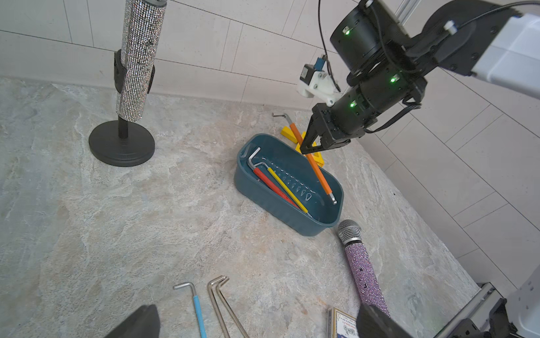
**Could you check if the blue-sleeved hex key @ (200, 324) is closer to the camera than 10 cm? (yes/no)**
No

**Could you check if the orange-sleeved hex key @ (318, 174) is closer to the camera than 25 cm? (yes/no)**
No

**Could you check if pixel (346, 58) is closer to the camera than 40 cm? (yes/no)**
Yes

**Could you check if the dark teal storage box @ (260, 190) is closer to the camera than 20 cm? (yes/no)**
No

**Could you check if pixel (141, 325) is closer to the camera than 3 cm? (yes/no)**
No

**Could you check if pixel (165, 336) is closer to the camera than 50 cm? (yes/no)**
Yes

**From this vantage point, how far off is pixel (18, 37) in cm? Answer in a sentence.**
Measured from the camera, pixel (18, 37) is 39.0 cm away.

